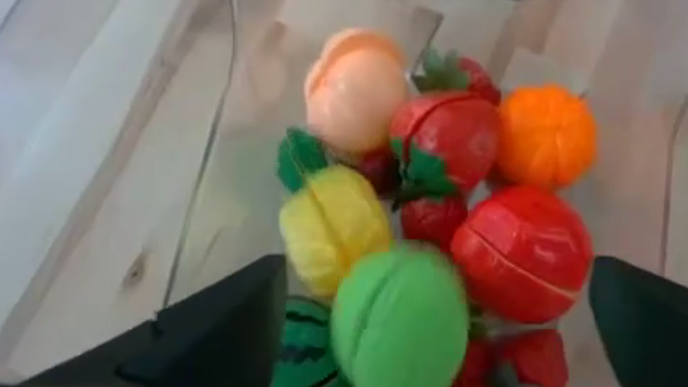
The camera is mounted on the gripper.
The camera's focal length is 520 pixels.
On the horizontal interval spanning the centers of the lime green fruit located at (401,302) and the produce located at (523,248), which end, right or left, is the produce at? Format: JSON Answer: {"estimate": "right"}
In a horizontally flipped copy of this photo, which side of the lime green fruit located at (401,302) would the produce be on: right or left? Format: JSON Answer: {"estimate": "left"}
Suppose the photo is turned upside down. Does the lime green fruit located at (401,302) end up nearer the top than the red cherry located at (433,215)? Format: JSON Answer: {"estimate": "yes"}
